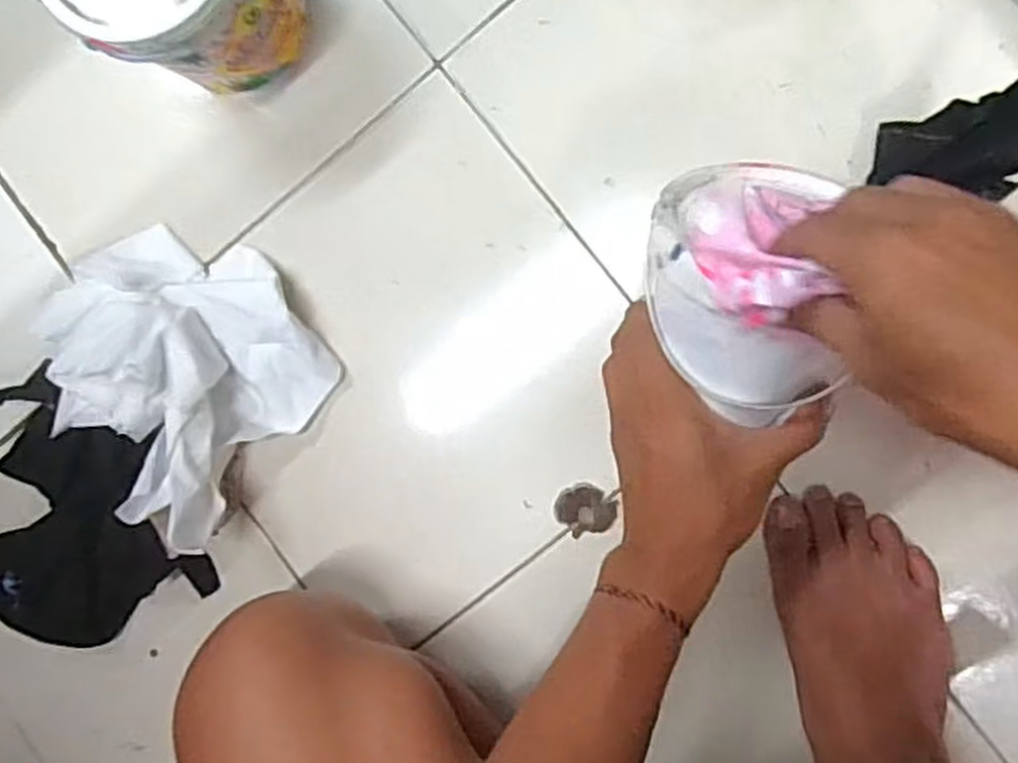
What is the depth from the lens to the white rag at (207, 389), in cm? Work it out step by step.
Opposite edges: (289, 303), (116, 512)
Real size parallel to the image plane ~ 17.9 cm
Size in the image = sqrt((289 - 116)**2 + (512 - 303)**2) = 271 px
Focal length ~ 800 px
Distance from the camera = focal length * real size / size in the image = 800 * 17.9 / 271 = 52.8 cm
